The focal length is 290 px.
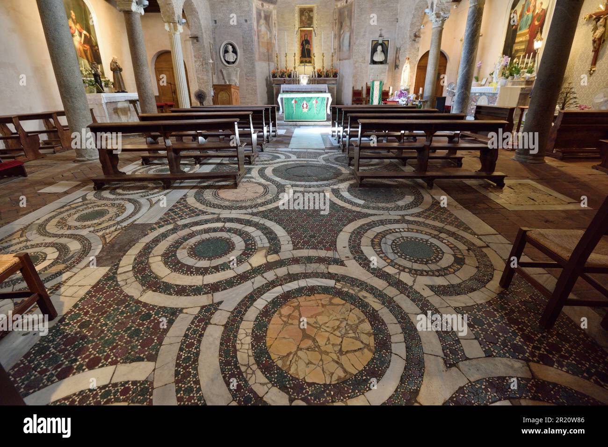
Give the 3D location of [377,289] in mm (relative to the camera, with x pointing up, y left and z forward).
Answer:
(-514, -571, 2264)

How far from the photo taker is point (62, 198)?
13.5 feet

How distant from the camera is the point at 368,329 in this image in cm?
189

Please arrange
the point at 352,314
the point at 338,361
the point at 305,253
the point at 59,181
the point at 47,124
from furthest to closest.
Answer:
1. the point at 47,124
2. the point at 59,181
3. the point at 305,253
4. the point at 352,314
5. the point at 338,361

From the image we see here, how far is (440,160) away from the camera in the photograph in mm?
6227

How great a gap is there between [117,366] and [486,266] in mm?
2860

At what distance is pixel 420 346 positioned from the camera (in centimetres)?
177

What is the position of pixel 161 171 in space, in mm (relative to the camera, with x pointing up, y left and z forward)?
(988, 2695, 5477)

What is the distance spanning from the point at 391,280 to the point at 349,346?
790mm

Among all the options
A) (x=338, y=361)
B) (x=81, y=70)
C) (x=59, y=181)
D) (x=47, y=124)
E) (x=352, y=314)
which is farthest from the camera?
(x=81, y=70)

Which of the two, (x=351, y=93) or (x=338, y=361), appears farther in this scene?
(x=351, y=93)

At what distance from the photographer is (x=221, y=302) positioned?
213 cm

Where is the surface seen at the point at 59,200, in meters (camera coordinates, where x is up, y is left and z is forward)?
(0.33, 3.43, 4.07)

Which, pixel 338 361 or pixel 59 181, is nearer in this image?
pixel 338 361

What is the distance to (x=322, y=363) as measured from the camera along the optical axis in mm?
1666

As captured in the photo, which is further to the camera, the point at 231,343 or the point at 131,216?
the point at 131,216

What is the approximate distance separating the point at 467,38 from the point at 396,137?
13.3 ft

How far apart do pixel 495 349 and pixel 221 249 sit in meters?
2.29

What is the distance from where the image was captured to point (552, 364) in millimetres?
1649

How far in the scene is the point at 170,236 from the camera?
306 cm

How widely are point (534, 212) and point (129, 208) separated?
5098 mm

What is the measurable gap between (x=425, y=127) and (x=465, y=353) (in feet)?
11.1

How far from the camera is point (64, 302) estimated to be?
2.17 meters
